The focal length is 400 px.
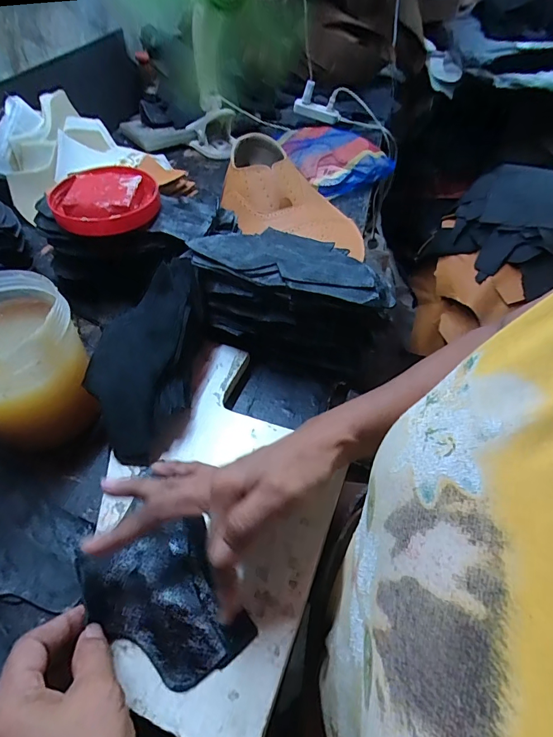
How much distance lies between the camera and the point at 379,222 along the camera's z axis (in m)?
1.343

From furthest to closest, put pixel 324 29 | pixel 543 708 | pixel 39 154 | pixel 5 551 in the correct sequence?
pixel 324 29 > pixel 39 154 > pixel 5 551 > pixel 543 708

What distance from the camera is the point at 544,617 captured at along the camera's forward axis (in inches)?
5.11

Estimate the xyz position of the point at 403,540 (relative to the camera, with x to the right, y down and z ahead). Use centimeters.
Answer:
(5.7, 7.7, 18.2)

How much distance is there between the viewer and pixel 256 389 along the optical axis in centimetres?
43.3

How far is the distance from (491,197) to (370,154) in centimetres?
35.8

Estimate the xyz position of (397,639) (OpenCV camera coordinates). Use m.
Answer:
(0.049, 0.110, 0.165)

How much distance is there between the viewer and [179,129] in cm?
85.0

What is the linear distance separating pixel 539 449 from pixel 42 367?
13.28 inches

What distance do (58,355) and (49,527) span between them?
144mm

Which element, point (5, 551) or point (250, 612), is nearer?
point (250, 612)

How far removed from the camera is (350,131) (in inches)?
31.31

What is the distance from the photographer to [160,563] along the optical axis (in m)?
0.296

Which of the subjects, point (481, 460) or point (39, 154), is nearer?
point (481, 460)

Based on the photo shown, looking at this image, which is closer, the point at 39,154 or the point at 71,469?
the point at 71,469

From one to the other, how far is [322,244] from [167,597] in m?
0.349

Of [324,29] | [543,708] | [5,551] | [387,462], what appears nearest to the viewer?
[543,708]

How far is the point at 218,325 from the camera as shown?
1.420ft

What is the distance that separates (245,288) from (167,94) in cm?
79.8

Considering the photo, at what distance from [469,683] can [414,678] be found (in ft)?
0.073

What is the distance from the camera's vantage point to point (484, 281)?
0.890 m

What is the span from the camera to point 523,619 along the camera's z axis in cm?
13.3

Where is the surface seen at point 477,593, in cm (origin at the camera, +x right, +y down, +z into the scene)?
(7.3, 8.2, 14.6)
